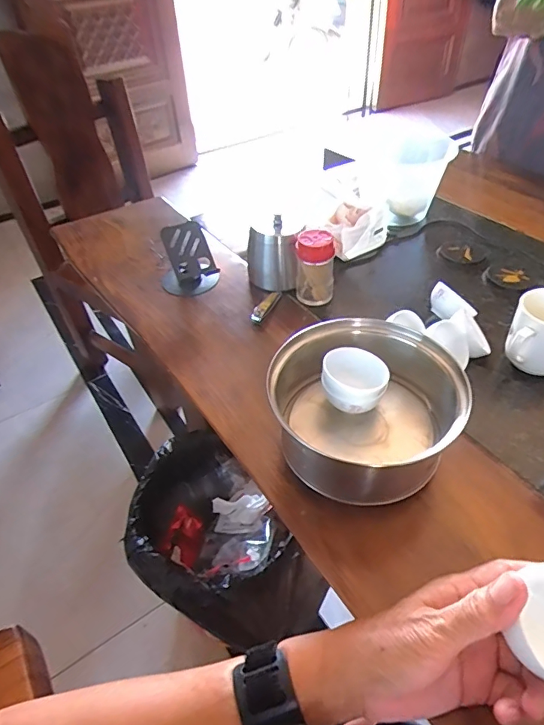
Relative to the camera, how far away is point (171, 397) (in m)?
1.304

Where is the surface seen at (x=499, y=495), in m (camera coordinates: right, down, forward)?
(0.202, 0.117, 0.404)

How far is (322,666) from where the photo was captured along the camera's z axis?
0.935ft

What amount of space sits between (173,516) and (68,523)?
0.469 meters

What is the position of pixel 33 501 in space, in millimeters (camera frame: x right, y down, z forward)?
(-606, 352, 1161)

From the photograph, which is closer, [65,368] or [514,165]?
[514,165]

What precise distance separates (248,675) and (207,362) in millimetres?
338

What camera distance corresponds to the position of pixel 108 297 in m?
0.649

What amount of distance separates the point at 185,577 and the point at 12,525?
66.8 cm

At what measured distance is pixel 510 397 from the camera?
501 mm

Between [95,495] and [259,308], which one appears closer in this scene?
[259,308]

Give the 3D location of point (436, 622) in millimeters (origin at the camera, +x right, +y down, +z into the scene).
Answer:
(97, 152, 268)

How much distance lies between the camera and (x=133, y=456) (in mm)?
1296

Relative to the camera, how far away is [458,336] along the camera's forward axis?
0.510 metres

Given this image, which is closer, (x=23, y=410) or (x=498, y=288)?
(x=498, y=288)

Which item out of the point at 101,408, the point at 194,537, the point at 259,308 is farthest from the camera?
the point at 101,408

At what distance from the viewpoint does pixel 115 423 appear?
4.454 ft

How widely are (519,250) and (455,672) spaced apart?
60.4 cm

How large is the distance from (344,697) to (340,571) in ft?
0.310

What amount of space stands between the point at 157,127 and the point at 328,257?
2.312 m

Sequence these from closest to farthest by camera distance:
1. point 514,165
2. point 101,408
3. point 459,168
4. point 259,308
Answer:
point 259,308, point 514,165, point 459,168, point 101,408

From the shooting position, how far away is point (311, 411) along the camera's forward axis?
1.489 feet

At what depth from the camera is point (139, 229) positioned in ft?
2.602
